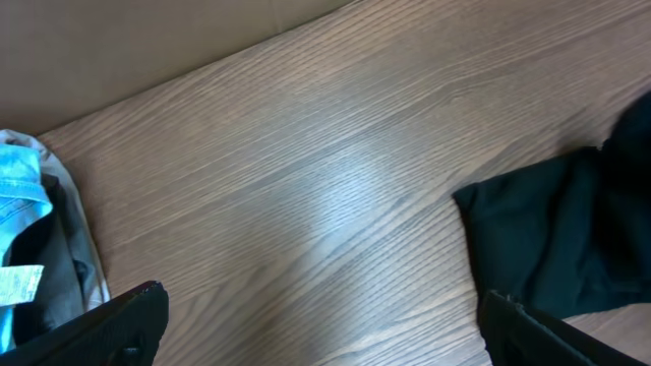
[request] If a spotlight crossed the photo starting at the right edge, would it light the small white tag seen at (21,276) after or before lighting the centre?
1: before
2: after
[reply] 2
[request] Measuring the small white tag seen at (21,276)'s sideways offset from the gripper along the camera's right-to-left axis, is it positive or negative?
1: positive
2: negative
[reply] 1
